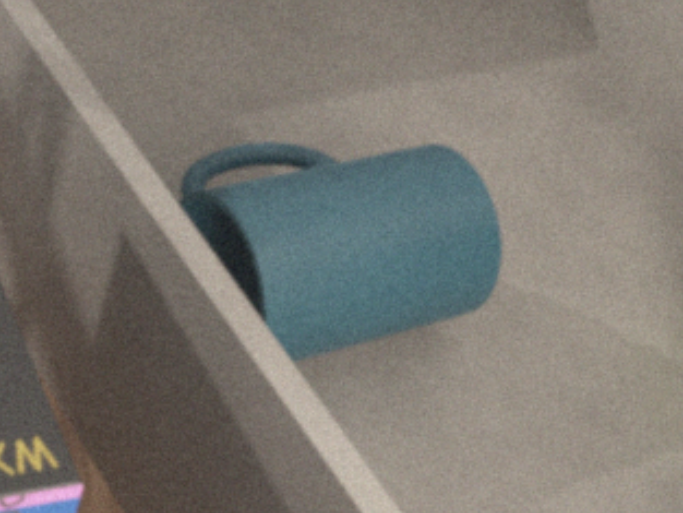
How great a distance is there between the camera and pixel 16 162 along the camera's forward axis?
64.1 cm

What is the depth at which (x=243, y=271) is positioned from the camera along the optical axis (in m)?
0.710

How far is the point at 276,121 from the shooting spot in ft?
2.664

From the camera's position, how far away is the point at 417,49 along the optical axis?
2.917 ft

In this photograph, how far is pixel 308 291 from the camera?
645 millimetres

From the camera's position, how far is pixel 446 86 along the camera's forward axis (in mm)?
871
